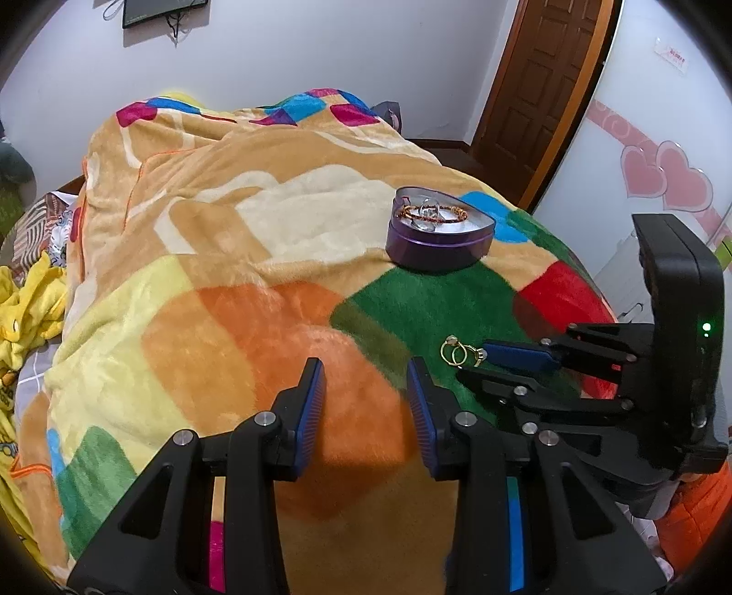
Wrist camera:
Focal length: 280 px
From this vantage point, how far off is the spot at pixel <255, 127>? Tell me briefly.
Approximately 0.551 m.
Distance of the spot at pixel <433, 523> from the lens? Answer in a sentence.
I'd say 0.098 m.
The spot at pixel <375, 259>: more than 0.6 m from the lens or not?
no
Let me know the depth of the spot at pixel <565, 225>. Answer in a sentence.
That's 1.004 m.
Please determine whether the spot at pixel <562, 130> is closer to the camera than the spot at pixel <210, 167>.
no
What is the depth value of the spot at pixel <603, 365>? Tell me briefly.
0.124 m or so.
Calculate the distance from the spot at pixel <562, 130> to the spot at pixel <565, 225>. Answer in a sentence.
I get 0.429 m.
